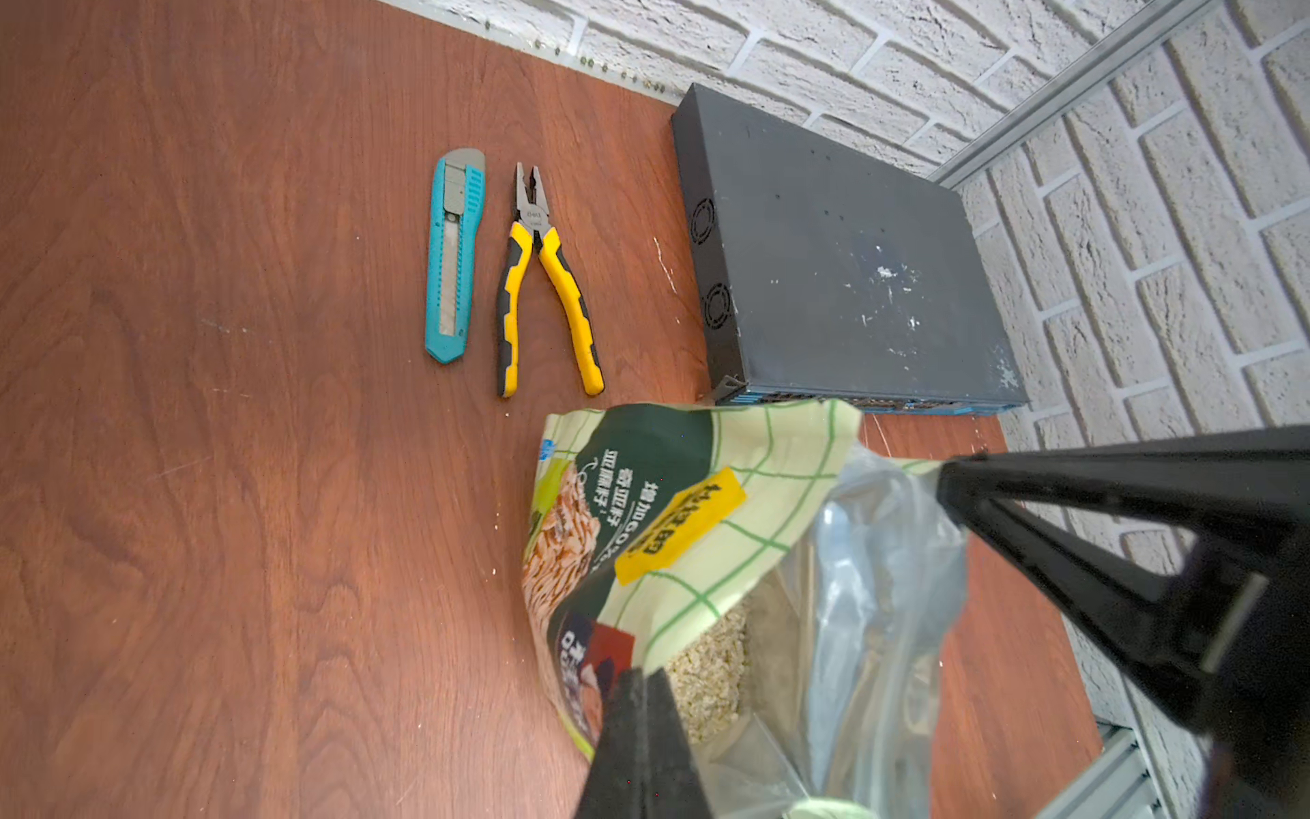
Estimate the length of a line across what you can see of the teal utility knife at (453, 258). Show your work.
True span ≈ 15.5 cm
Edges: (448, 362), (460, 148)
Span in pixels = √((460 − 448)² + (362 − 148)²) = 214 px
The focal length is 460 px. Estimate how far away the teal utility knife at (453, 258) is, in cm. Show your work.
Depth = focal length × true span / span in pixels = 460 × 15.5 / 214 = 33.3 cm
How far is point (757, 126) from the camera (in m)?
0.46
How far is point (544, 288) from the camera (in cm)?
35.3
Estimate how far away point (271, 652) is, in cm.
23.0
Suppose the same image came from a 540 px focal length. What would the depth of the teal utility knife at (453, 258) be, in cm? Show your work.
Depth = focal length × true span / span in pixels = 540 × 15.5 / 214 = 39.1 cm
